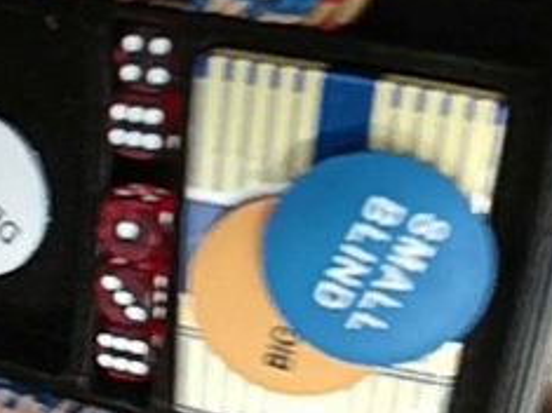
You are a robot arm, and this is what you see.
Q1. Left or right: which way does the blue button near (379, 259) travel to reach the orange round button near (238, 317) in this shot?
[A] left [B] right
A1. [A] left

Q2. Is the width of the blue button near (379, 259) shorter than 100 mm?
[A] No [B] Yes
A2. [B] Yes

